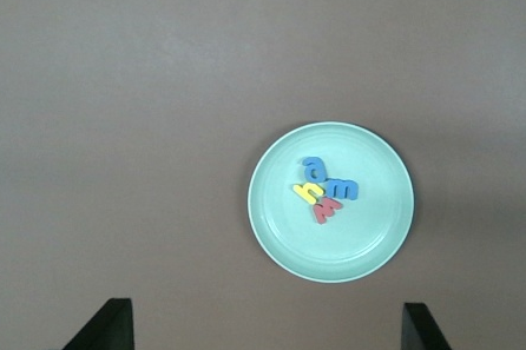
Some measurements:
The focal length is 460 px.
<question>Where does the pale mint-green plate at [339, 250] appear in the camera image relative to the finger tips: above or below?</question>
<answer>Above</answer>
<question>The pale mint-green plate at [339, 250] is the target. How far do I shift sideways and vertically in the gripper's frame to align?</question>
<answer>Right 6.3cm, down 10.0cm</answer>
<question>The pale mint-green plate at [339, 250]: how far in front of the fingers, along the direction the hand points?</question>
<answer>Approximately 41.2cm</answer>
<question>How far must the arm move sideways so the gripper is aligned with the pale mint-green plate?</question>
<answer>Right 6.3cm</answer>
